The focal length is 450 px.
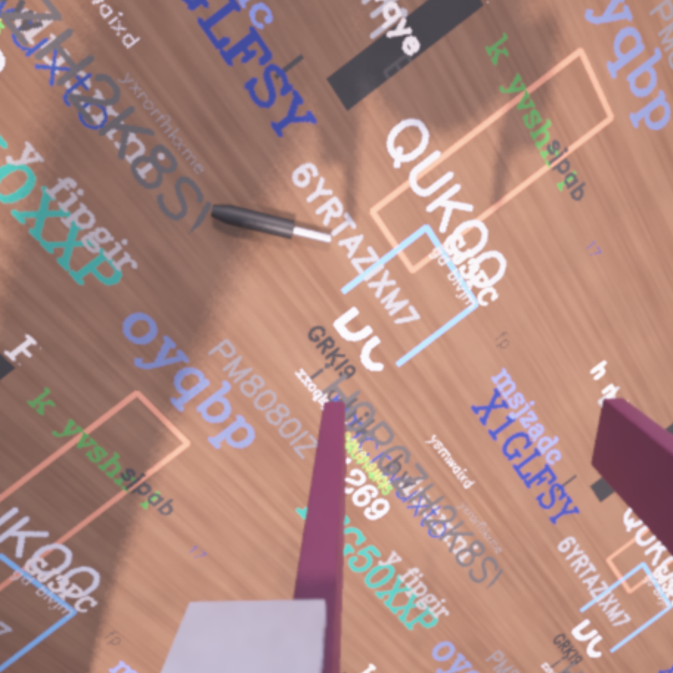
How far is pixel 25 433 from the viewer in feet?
0.71

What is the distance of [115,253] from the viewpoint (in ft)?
0.68

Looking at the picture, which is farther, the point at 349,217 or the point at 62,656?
the point at 62,656

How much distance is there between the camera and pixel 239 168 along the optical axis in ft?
0.68

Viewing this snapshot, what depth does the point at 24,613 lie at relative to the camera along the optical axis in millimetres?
236

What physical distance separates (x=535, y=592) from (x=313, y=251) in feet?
0.83

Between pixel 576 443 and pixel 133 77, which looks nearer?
pixel 133 77

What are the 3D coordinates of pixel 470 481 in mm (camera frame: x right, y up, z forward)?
(78, -84, 253)

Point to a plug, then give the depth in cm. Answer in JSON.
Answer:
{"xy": [263, 223], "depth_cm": 20.3}

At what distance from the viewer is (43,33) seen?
0.617ft

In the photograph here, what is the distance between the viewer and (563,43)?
0.21m

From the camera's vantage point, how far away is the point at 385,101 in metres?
0.21

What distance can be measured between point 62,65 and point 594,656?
449 mm

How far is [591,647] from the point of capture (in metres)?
0.29

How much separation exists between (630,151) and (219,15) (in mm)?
204

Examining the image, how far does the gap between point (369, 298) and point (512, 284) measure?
7.7 centimetres

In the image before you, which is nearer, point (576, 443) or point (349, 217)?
point (349, 217)

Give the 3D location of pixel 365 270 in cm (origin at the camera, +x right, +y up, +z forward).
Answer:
(1.5, 3.2, 22.1)
